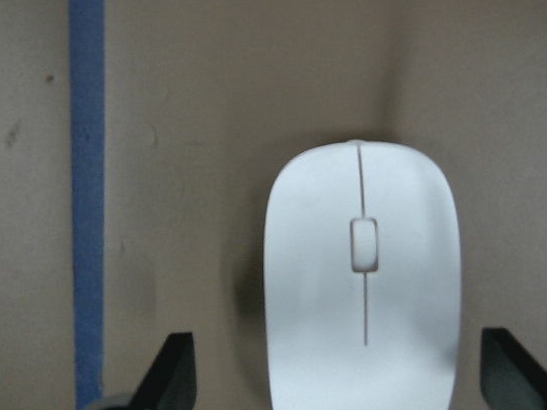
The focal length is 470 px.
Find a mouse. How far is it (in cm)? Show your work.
Pixel: (361, 282)
Opposite edges: (263, 277), (460, 277)
Apparent span = 460 - 263 = 197 px
Physical span: about 5.8 cm
Distance = focal length * physical span / apparent span = 470 * 5.8 / 197 = 13.8 cm
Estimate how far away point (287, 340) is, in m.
0.140
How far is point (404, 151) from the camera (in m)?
0.138
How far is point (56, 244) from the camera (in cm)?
15.4
